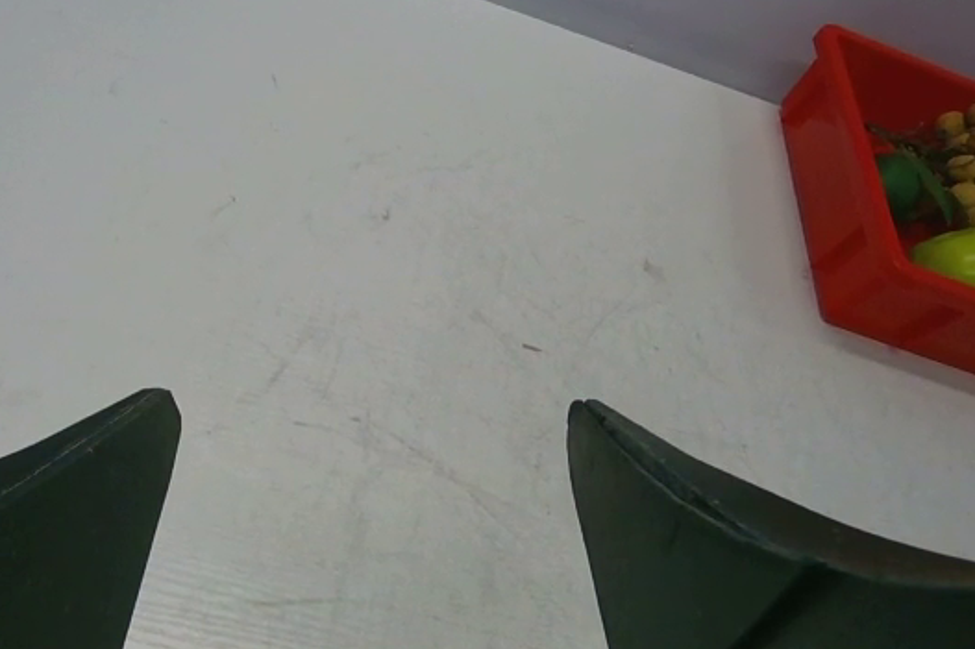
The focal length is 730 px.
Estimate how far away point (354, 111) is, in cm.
50.9
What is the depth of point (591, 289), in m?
0.481
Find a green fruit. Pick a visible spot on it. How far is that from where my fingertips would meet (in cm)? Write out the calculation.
Where the fingertips would meet: at (369, 412), depth ≈ 14.9 cm
Green fruit: at (898, 167), depth ≈ 55.3 cm
Forward = object depth − fingertip depth = 55.3 − 14.9 = 40.4 cm
Right of the fingertips ≈ 39.3 cm
Down from the fingertips ≈ -14.1 cm
Distance = √(forward² + right² + down²) = √(40.4² + 39.3² + (-14.1)²) = 58.1 cm
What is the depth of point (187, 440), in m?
0.353
